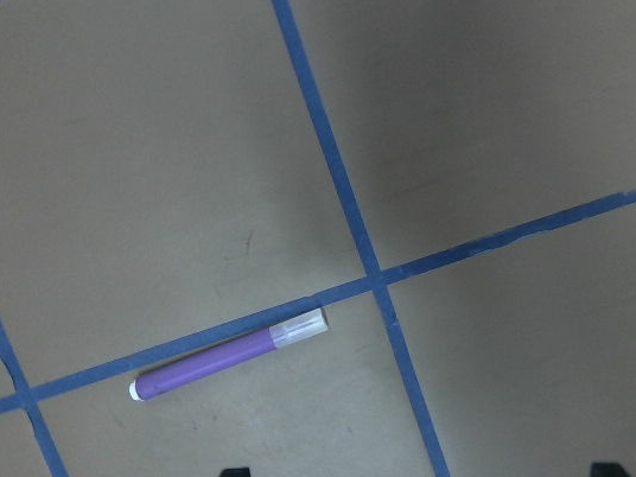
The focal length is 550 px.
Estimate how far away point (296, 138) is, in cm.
33.9
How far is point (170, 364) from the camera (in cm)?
34.7
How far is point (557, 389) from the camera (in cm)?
37.6
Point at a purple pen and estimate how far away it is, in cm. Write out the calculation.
Pixel: (241, 349)
Endpoints: (129, 393), (323, 318)
Span in pixels = √((323 - 129)² + (393 - 318)²) = 208 px
True span ≈ 13.1 cm
Depth = focal length · true span / span in pixels = 550 · 13.1 / 208 = 34.6 cm
